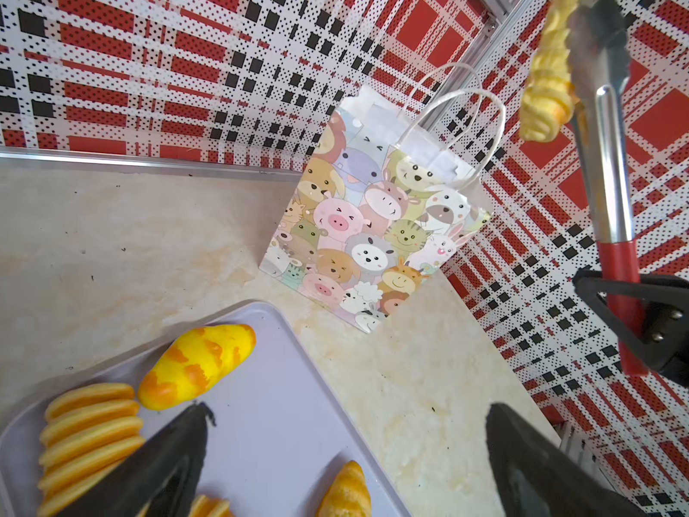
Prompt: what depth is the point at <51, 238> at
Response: Around 33 centimetres.

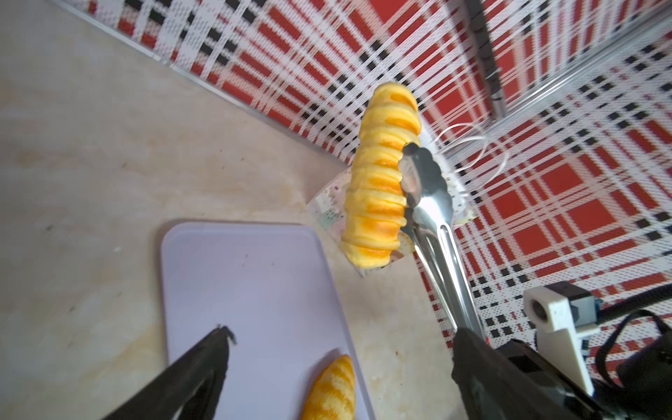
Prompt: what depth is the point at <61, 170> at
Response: Around 24 centimetres.

